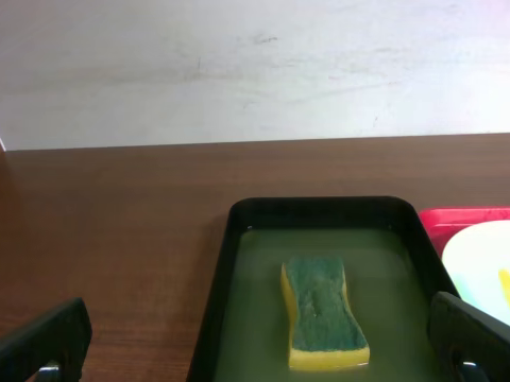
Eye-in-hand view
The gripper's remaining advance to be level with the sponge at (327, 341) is 10 cm.
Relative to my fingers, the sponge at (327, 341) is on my right.
